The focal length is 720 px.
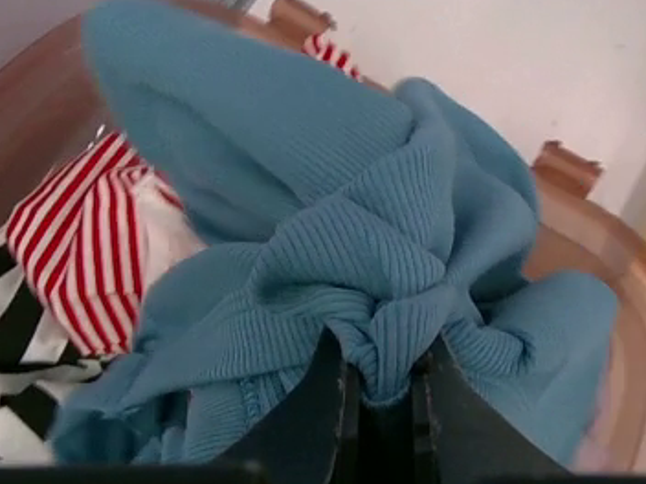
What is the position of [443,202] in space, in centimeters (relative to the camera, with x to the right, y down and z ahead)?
(2.5, -0.8, 14.5)

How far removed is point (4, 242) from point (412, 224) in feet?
1.124

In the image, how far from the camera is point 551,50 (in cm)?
54.4

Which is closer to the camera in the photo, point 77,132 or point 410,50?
point 77,132

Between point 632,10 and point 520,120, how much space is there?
144 millimetres

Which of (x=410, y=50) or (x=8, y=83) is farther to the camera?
(x=410, y=50)

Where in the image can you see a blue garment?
(312, 208)

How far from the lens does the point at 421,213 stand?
5.58 inches

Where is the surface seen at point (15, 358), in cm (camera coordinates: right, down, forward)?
(-16.2, 6.2, 40.0)

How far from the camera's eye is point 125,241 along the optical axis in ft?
1.302

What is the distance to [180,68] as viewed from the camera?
0.524 feet

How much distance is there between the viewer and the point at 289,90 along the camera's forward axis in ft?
0.515

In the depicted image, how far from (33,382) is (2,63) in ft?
0.597

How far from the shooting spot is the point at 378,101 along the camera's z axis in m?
0.155

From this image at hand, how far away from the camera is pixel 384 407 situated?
100 millimetres

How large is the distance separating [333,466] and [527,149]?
18.67 inches

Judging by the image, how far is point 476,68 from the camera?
54.0cm

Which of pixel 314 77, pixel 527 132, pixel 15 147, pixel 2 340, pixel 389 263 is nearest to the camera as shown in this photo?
pixel 389 263
